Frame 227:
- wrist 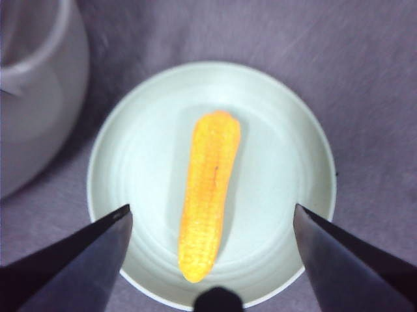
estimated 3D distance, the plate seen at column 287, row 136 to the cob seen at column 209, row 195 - 92 mm
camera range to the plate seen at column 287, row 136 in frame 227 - 261 mm
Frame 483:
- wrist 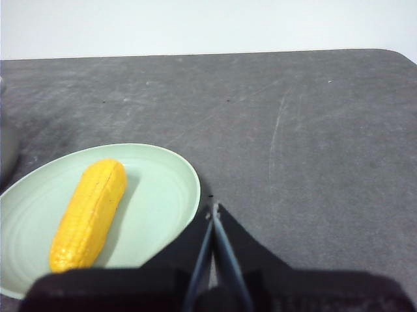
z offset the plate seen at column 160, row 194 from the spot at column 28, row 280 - 75 mm
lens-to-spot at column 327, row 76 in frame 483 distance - 571 mm
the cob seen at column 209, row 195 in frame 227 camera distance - 221 mm
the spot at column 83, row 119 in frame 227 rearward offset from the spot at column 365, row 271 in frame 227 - 192 mm
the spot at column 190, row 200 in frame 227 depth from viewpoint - 223 mm
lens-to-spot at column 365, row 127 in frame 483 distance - 408 mm
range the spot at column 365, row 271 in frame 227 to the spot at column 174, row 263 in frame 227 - 191 mm
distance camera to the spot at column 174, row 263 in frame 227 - 247 mm
